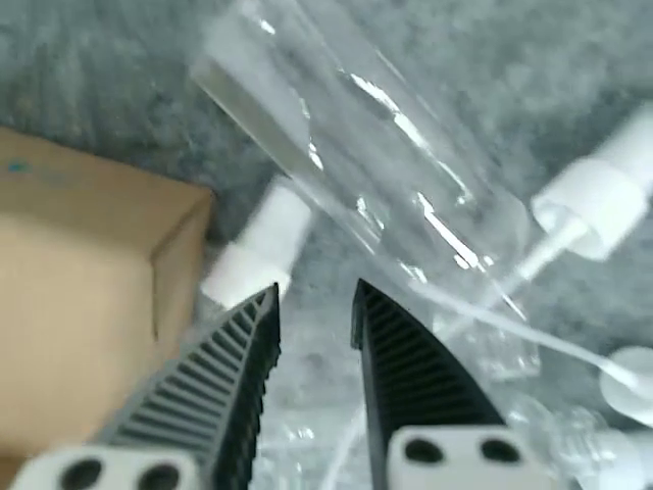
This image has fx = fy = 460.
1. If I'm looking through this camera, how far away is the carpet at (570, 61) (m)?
0.138 m, roughly.
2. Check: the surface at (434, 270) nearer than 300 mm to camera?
Yep
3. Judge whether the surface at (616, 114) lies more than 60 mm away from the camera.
Yep
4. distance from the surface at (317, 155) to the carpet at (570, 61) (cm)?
roughly 8.1 cm
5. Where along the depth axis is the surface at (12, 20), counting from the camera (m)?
I'd say 0.147 m.
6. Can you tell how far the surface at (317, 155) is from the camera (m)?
Somewhere near 0.152 m.
